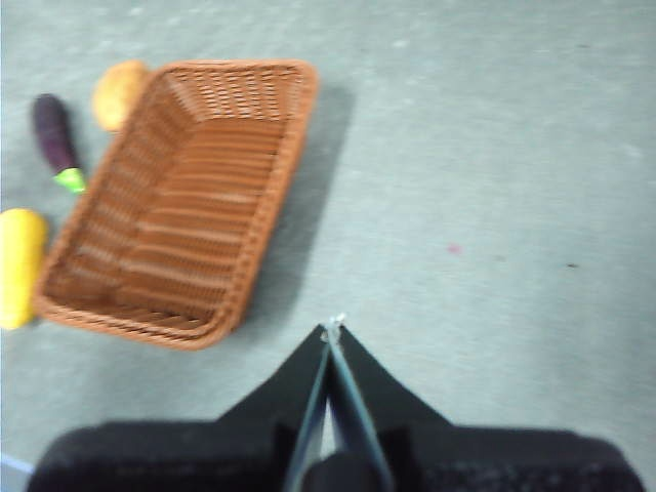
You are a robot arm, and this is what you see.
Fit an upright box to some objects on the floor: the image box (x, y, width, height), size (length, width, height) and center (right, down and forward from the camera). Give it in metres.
brown wicker basket: [35, 59, 282, 291]; [0.280, 0.187, 0.063]; [-0.123, -0.044, 0.441] m

